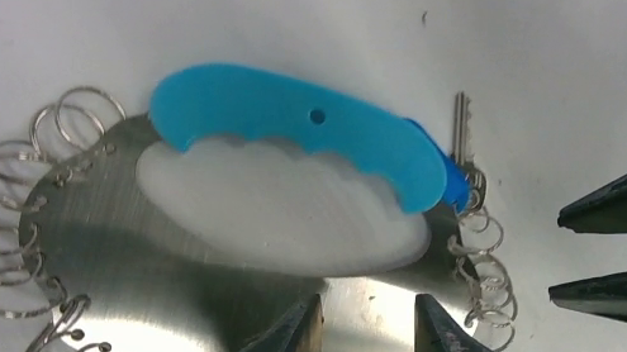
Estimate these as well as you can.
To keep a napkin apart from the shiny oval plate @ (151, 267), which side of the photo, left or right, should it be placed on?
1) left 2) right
2

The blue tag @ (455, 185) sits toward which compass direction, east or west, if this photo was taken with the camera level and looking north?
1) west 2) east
2

